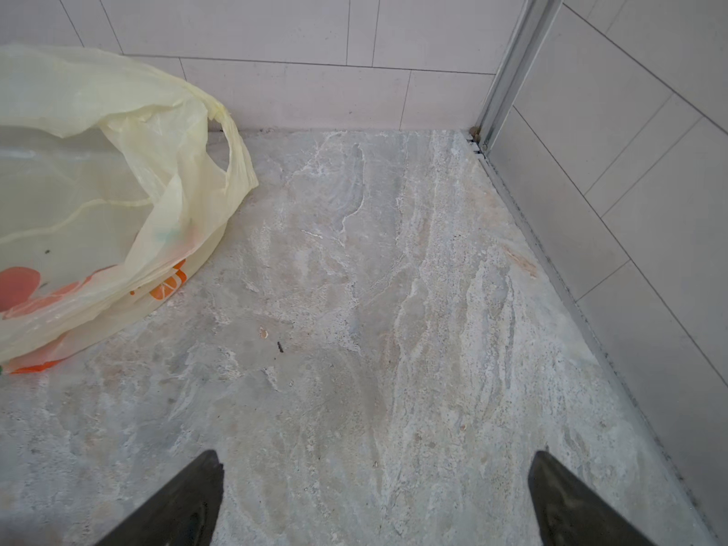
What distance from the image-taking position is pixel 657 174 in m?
0.313

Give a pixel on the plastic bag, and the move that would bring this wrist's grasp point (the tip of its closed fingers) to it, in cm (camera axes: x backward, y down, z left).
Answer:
(69, 198), offset (-25.9, -13.2, 32.2)

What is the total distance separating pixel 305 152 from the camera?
17.55 inches

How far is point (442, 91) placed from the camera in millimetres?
489

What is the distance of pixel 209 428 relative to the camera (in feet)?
0.789

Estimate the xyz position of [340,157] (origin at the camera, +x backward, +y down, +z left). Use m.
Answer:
(-0.450, -0.152, 0.034)

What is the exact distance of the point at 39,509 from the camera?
0.663 ft

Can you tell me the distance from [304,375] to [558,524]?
0.227 meters

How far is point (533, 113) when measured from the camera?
45.6 cm

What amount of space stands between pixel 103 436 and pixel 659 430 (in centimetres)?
51.7

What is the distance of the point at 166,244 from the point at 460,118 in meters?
0.473

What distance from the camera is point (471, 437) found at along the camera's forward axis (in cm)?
25.9

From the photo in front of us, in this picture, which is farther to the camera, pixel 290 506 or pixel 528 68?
pixel 528 68

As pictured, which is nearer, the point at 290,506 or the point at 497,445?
the point at 290,506

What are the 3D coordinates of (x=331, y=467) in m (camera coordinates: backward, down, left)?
(-0.235, 0.144, 0.025)

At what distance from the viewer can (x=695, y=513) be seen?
27.8 cm

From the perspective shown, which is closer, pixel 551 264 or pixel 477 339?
pixel 477 339

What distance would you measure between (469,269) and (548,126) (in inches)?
9.42
